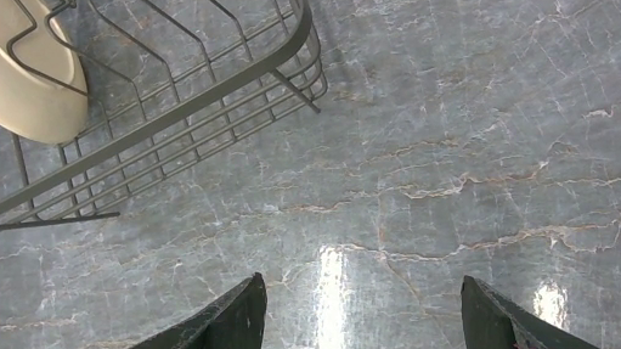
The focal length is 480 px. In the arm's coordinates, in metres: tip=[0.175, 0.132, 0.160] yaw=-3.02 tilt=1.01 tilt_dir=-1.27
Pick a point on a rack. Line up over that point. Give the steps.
Rack: pixel (188, 24)
Going straight down, the gripper lands at: (432, 285)
Gap right in the image ≈ -0.179 m
Gap up in the image ≈ 0.198 m
Image right, in the arm's axes = (cos(yaw), sin(yaw)) = (cos(-3.02), sin(-3.02)) = (-0.993, -0.121)
Image up, in the arm's axes = (-sin(yaw), cos(yaw)) = (0.121, -0.993)
Move = gap right · image right + gap up · image up = -0.179 · (-0.993, -0.121) + 0.198 · (0.121, -0.993) = (0.202, -0.175) m
New position = tip + move = (0.175, 0.132) + (0.202, -0.175) = (0.377, -0.043) m
Length of the move = √(0.202² + (-0.175)²) = 0.267 m
Lined up to begin with (within 0.02 m)? 0.267 ≥ 0.02, so no
